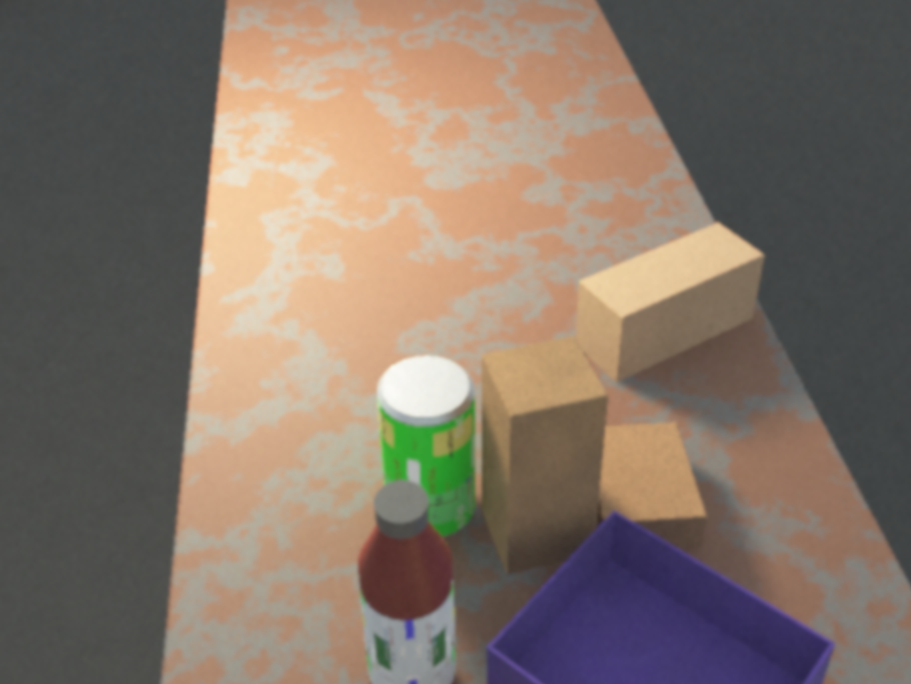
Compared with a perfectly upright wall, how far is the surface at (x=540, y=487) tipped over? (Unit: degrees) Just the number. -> 0
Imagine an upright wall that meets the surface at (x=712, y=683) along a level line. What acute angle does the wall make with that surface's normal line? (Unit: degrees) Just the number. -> 0
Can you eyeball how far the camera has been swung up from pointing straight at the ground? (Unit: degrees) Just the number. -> 48
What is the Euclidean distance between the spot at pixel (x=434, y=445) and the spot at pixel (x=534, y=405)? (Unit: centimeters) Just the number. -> 8.6
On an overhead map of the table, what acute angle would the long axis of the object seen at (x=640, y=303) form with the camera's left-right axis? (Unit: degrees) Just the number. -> 32
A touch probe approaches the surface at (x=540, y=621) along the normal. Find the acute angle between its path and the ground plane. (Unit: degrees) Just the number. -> 1
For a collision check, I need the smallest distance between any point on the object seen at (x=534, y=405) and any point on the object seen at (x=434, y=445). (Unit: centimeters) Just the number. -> 0.5
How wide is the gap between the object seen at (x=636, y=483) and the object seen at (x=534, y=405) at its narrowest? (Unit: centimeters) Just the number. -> 0.5
